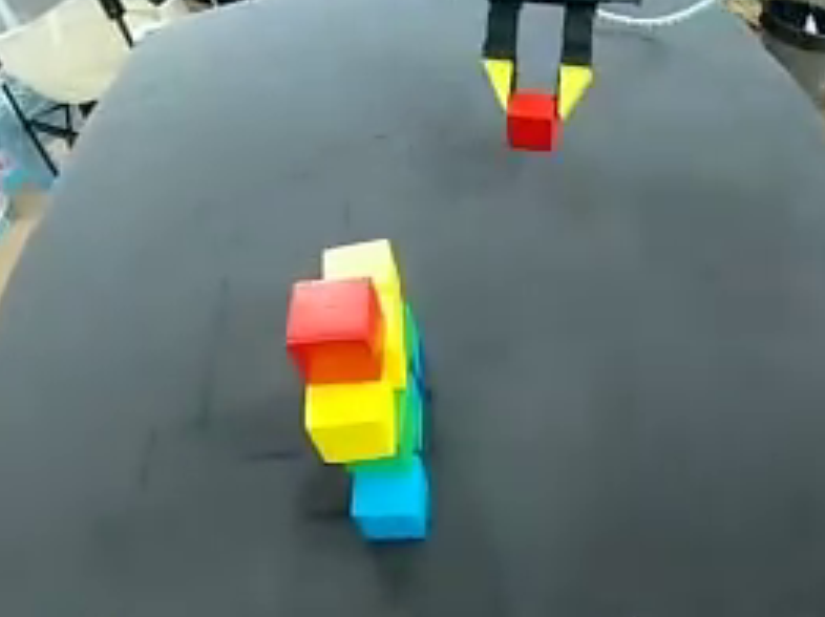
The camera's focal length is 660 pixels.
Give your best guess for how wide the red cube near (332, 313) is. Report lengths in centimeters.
3.4
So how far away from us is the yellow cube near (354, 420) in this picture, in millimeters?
250
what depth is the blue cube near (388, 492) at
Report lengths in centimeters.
29.3
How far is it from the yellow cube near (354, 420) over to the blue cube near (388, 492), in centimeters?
5.7
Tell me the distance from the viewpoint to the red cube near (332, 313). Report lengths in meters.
0.241
